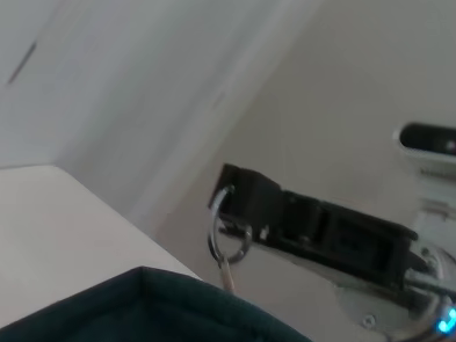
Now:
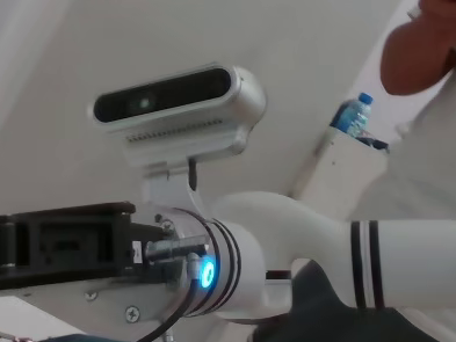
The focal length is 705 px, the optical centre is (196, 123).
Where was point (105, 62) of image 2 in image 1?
[320, 101]
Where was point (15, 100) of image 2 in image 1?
[232, 128]
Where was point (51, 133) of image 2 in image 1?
[260, 163]
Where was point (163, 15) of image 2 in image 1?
[384, 62]
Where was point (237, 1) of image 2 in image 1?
out of view
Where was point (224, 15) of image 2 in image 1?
[448, 67]
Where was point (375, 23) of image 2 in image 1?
out of view
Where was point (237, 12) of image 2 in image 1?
out of view
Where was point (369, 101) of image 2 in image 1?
out of view
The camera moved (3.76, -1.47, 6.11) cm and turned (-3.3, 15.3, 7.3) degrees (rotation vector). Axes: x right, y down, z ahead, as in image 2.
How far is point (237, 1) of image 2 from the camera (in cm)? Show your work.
Same point in image 1: out of view, so can't triangulate
Estimated depth ≈ 159.9 cm
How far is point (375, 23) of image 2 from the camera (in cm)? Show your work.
Same point in image 1: out of view, so can't triangulate
Estimated depth ≈ 164.5 cm
